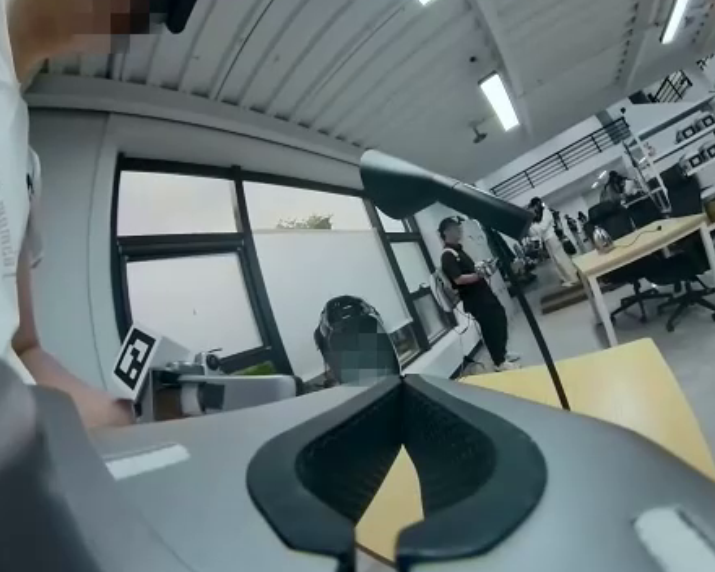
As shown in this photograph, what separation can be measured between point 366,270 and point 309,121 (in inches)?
63.97

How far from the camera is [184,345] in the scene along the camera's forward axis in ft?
4.606

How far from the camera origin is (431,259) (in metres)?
3.490

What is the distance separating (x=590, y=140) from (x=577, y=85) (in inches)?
156.11

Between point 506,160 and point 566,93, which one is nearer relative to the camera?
point 566,93

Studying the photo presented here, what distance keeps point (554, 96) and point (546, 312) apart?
317.4 cm

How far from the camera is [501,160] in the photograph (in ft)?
11.912

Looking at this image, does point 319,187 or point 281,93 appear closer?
point 281,93

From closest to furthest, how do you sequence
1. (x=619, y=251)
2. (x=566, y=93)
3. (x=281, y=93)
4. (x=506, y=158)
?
1. (x=619, y=251)
2. (x=281, y=93)
3. (x=566, y=93)
4. (x=506, y=158)

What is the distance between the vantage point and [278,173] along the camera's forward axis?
226.1 cm

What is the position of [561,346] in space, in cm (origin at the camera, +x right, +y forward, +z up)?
(193.9, 186.8, -65.4)

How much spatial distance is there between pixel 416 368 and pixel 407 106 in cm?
272.5

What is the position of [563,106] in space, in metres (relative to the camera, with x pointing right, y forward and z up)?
(3.002, 2.281, 2.686)

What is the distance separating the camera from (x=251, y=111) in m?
1.692

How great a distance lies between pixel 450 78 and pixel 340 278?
2295 millimetres

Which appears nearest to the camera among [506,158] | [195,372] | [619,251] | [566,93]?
[195,372]

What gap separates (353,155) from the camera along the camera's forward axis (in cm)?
247.8

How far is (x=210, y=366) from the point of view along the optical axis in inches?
9.49

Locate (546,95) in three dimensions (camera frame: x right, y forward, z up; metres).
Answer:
(2.417, 2.044, 2.517)

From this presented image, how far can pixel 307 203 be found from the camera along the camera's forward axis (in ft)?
8.014

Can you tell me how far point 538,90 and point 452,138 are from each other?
1.347 metres

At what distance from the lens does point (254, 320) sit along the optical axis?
174.8 cm

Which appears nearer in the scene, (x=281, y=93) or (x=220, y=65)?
(x=220, y=65)
